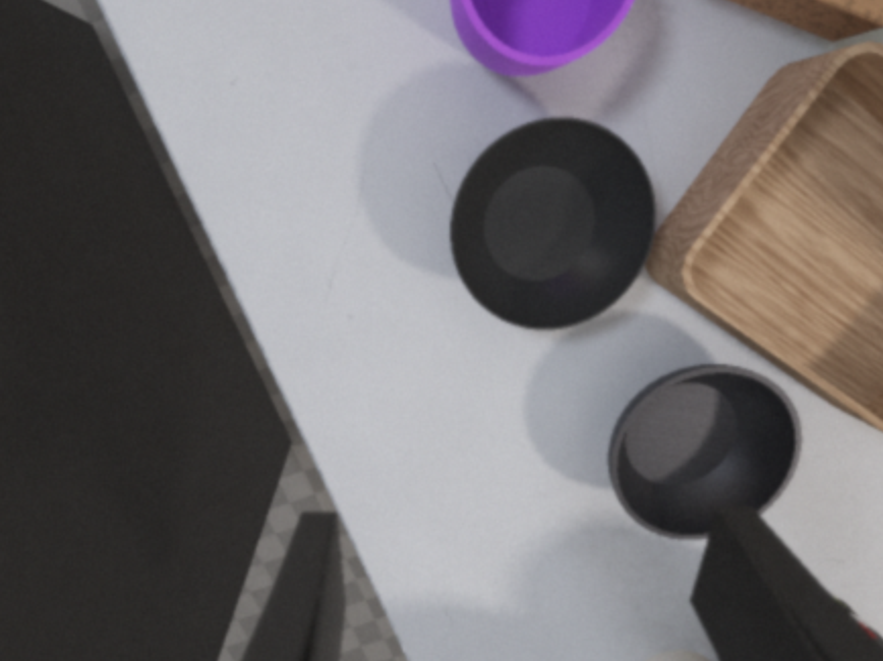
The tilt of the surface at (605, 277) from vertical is 37 degrees.
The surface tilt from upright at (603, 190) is 46 degrees.
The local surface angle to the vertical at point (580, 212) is 90 degrees.
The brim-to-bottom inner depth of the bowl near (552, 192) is 0.9 inches.
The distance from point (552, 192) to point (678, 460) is 5.8 inches.
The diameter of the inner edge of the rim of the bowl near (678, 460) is 3.2 inches.
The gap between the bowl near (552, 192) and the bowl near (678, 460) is 1.7 inches.
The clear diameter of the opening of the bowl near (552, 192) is 3.2 inches.
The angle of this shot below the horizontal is 75 degrees.
